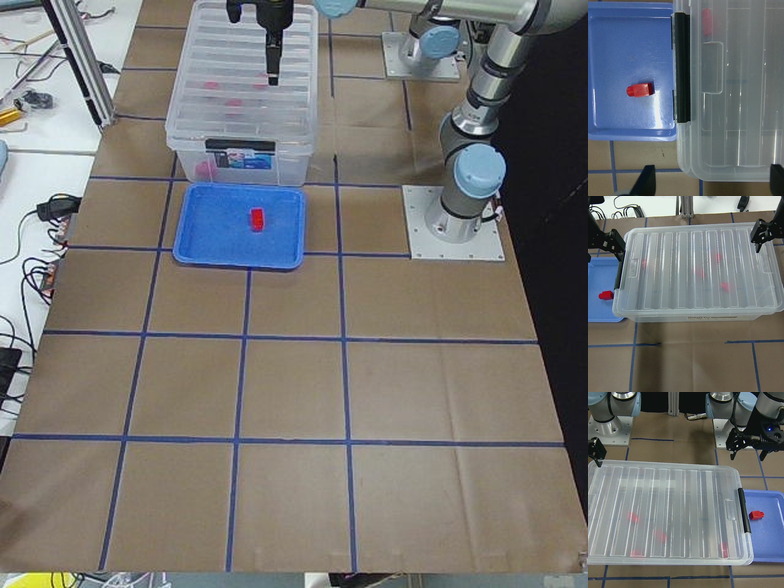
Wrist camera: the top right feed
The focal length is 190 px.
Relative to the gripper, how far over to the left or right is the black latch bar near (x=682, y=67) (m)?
left by 0.041

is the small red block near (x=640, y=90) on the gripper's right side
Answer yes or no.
No.

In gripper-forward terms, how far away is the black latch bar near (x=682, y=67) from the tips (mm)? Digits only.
159

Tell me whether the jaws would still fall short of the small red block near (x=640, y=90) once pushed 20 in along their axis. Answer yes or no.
No.

